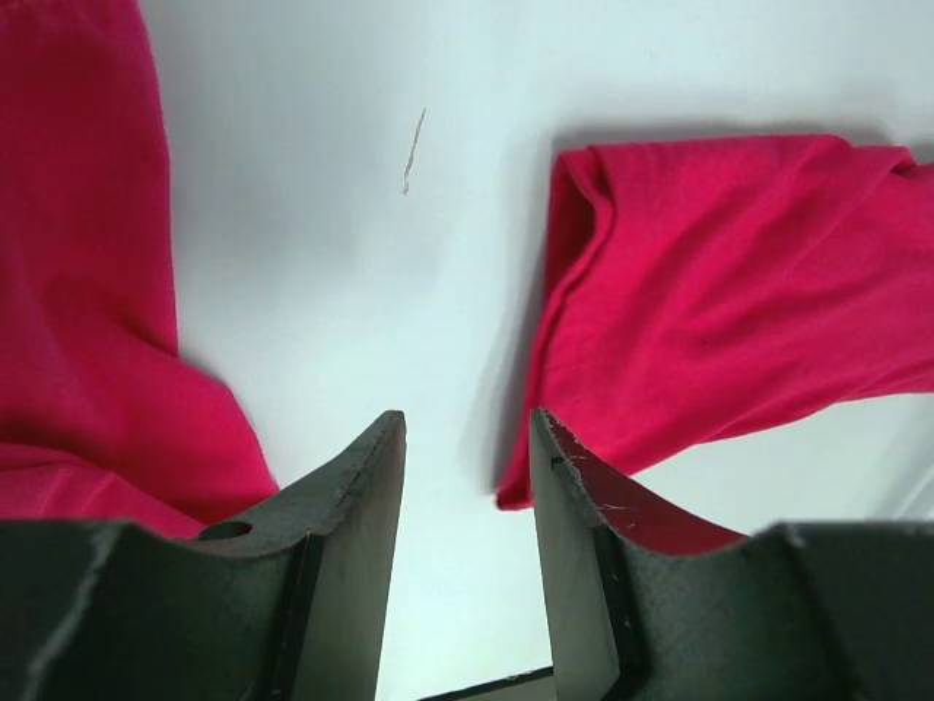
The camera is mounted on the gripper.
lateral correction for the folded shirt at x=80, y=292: left
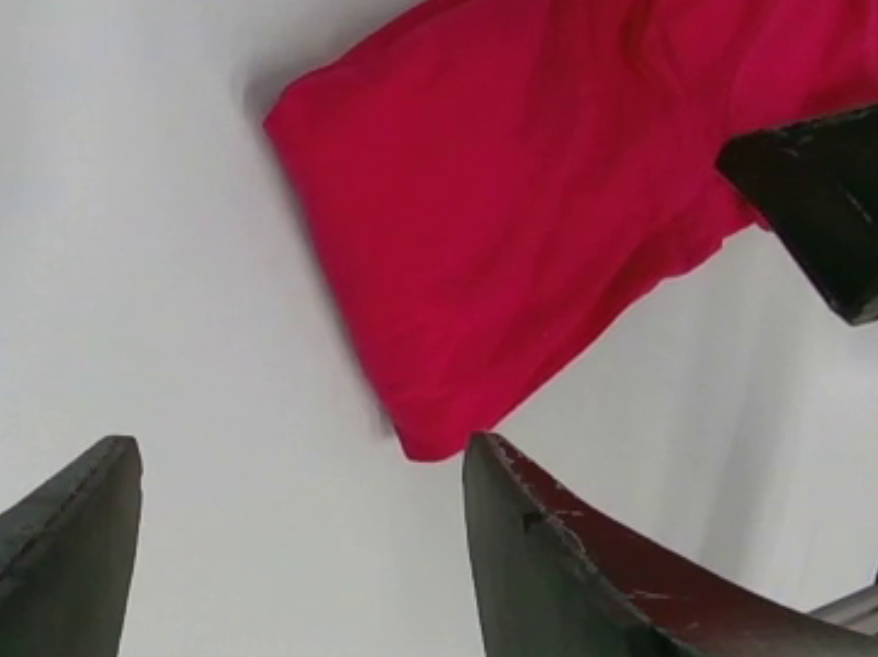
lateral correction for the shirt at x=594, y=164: right
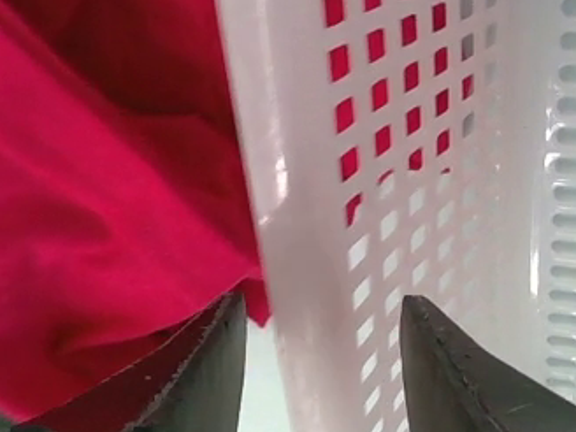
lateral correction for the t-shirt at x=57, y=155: left
